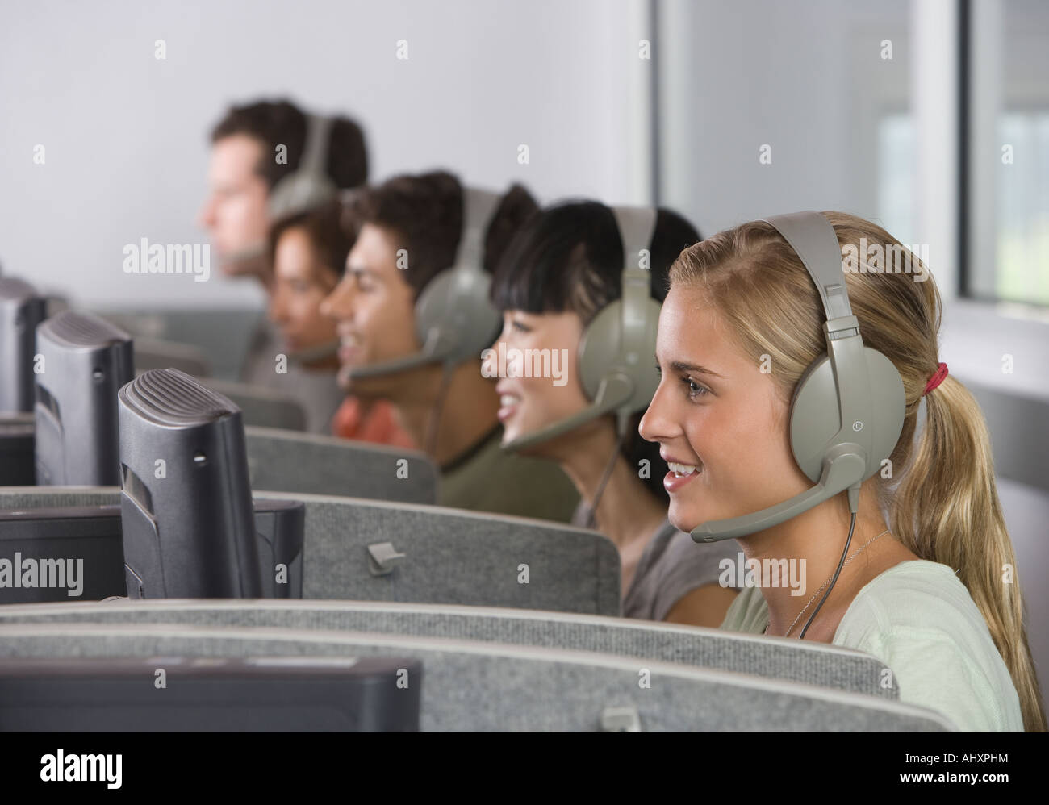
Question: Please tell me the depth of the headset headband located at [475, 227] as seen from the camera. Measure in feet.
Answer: about 6.8 feet

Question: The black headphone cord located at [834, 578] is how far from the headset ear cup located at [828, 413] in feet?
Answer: about 0.4 feet

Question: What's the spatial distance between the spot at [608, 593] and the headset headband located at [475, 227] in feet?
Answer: about 2.3 feet

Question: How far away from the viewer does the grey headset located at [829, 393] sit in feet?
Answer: about 4.0 feet

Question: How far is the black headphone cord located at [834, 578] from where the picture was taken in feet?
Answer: about 4.0 feet

